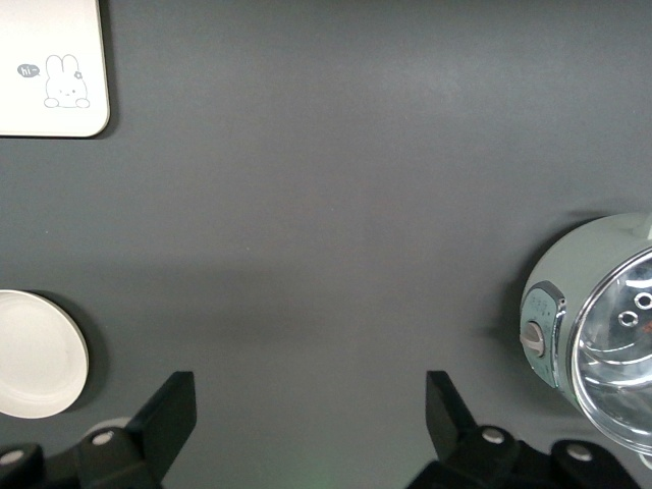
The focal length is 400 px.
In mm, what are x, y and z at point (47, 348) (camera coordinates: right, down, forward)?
(-412, 151, 571)

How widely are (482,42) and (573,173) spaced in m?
0.196

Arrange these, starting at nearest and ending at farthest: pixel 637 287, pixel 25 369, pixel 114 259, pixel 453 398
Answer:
pixel 453 398 < pixel 637 287 < pixel 114 259 < pixel 25 369

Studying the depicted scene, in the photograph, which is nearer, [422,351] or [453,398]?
[453,398]

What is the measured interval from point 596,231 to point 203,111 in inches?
19.33

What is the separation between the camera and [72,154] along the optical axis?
51.3 centimetres

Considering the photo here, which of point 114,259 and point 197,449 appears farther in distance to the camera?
point 197,449

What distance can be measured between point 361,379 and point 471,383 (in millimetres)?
156

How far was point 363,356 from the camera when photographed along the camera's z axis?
55.5 cm

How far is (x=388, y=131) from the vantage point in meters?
0.486

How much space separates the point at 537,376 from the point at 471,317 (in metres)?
0.133

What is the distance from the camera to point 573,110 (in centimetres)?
47.0

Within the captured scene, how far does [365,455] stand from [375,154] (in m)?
0.442

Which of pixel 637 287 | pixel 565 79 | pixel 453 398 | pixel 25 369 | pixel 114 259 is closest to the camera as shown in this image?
pixel 453 398

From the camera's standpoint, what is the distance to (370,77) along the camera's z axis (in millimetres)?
474

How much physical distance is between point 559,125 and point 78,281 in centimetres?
66.8

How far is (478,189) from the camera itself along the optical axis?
1.628 ft

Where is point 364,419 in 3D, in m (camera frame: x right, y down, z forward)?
(0.052, 0.255, 0.577)

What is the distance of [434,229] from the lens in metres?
0.510

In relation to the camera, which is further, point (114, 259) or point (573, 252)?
point (114, 259)

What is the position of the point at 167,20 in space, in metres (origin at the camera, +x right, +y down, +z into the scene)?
(-0.194, -0.272, 0.471)

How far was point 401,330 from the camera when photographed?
1.784 feet

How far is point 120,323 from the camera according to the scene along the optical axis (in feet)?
1.849
